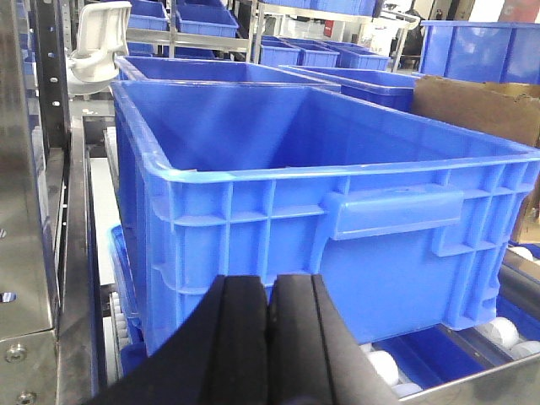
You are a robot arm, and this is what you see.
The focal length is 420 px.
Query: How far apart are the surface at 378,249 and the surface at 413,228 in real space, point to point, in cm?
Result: 3.4 centimetres
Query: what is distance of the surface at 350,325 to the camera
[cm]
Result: 34.9 centimetres
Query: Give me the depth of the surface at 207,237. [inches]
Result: 10.3 inches
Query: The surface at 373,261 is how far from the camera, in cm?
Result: 32.9 centimetres
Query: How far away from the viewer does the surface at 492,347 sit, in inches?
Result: 17.7 inches
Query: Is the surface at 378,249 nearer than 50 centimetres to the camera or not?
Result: yep
